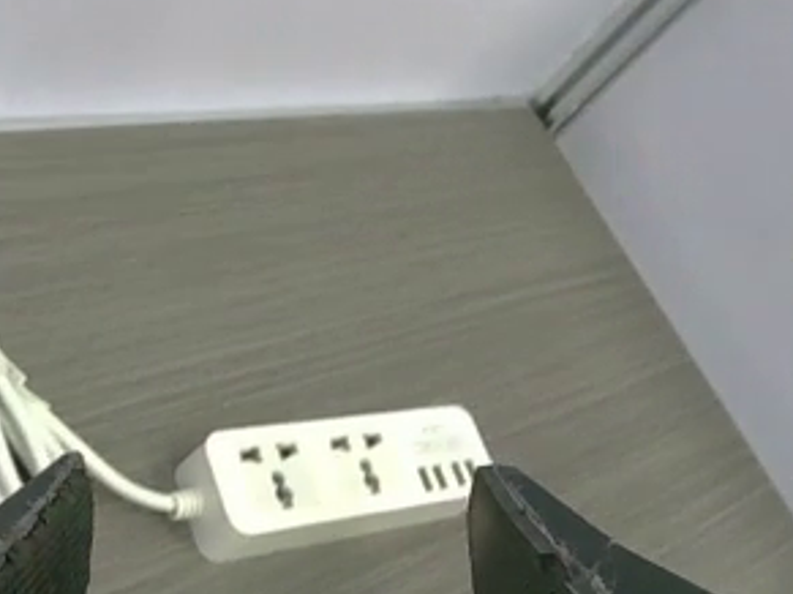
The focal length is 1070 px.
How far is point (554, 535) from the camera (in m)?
0.115
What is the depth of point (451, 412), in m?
0.543
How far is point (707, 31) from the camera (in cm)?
75.0
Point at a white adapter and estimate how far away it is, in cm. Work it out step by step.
Position in the image: (339, 478)
Edge pixels: (324, 422), (346, 537)
Apparent span = sqrt((346 - 324)^2 + (537 - 422)^2) = 117 px
Real span ≈ 5.3 cm
Depth = focal length * real span / apparent span = 1070 * 5.3 / 117 = 48.5 cm
